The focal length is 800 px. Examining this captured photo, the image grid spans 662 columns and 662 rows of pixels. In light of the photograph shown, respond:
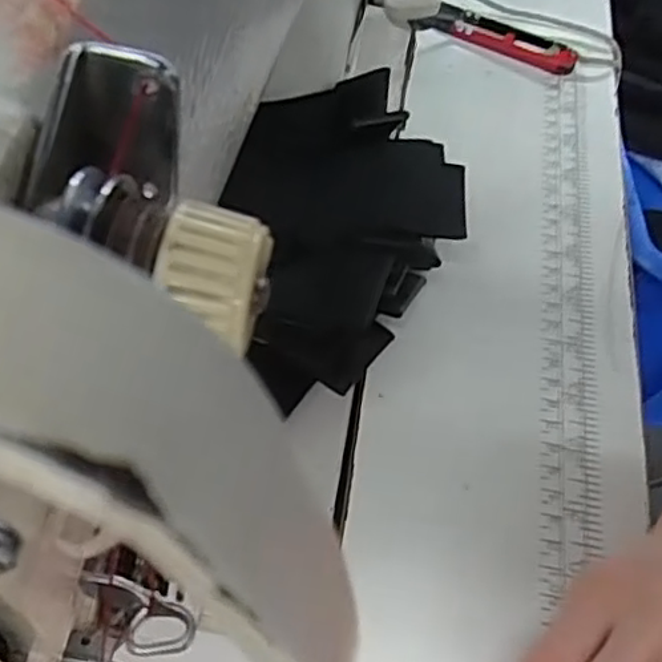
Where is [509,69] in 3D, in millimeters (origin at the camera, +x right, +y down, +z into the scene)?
(97, -141, 433)

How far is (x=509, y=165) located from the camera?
0.39 m

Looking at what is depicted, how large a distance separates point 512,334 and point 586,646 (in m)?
0.14

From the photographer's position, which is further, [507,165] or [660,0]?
[660,0]

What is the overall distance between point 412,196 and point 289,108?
0.219 feet

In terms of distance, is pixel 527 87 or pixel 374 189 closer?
pixel 374 189

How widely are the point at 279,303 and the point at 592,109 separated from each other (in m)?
0.23

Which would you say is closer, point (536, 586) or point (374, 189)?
point (536, 586)

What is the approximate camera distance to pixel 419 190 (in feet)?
1.07

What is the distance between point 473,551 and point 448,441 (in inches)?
1.68

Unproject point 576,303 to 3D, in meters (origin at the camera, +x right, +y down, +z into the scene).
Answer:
(0.107, -0.012, 0.348)

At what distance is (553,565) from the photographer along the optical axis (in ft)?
0.92

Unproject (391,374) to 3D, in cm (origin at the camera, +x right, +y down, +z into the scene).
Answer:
(2.4, 1.7, 31.4)

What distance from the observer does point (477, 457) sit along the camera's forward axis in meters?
0.30

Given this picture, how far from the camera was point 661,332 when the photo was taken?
1.605ft

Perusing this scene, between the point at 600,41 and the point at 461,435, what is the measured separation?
0.878 feet

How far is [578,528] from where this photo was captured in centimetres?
28.9

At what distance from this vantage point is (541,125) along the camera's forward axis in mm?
413

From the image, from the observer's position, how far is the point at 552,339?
0.34 metres

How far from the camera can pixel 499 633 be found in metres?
0.27

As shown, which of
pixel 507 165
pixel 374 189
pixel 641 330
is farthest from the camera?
pixel 641 330

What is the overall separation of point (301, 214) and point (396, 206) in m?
0.04

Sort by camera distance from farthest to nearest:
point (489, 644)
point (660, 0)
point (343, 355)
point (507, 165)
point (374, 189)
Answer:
point (660, 0)
point (507, 165)
point (374, 189)
point (343, 355)
point (489, 644)
